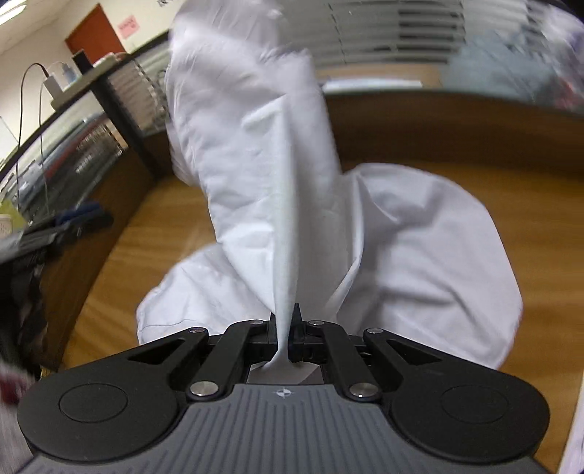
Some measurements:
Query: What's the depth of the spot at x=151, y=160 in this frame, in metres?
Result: 0.780 m
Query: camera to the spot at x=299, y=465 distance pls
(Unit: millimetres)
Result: 40 mm
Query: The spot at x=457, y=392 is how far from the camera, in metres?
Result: 0.055 m
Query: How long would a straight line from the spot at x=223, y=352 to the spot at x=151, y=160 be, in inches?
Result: 34.3 in
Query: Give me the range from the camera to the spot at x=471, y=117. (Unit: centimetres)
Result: 40.3 cm
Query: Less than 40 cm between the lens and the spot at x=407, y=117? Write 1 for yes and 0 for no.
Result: 0
